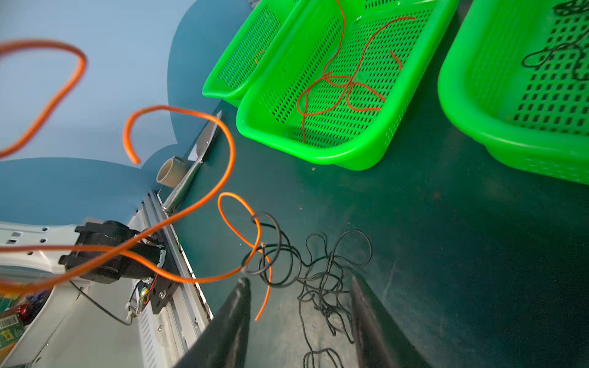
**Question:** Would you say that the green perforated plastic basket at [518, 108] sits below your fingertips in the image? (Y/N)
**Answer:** N

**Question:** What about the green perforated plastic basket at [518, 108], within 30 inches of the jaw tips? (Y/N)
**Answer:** Y

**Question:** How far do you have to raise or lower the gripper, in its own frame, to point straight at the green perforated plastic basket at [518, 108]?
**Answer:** up 1.9 inches

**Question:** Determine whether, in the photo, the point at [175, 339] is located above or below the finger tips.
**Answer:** below

